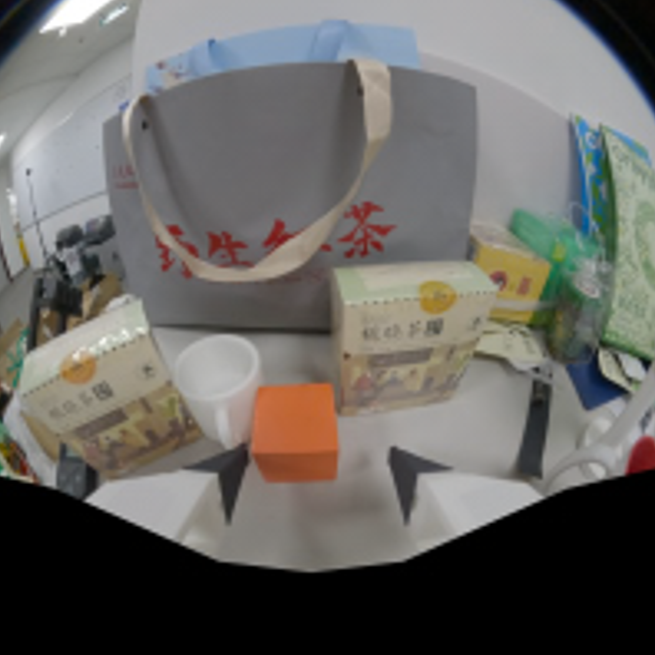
Distance from the spot at (114, 160) to the grey tote bag at (296, 190) (centimetres)? Answer: approx. 17.9 cm
ok so the spot at (325, 312) and the grey tote bag at (296, 190), which one is further away from the camera in this shot Answer: the spot at (325, 312)
Is the spot at (259, 299) nearer the camera than the spot at (458, 501), or is it the reverse? Answer: the spot at (458, 501)
Quick one: depth of the spot at (114, 160) (centimetres)? Answer: approx. 16.7 cm
Please report the distance between the lens and the spot at (276, 269). Measure in centimetres. Answer: approx. 17.3 cm
Check whether the spot at (464, 143) lies at a greater depth than the spot at (140, 213). Write 1 for yes and 0 for no. Answer: 0
Estimate the distance that separates the spot at (259, 299) and the spot at (325, 312). Measure in centimetres. Answer: approx. 6.0 cm
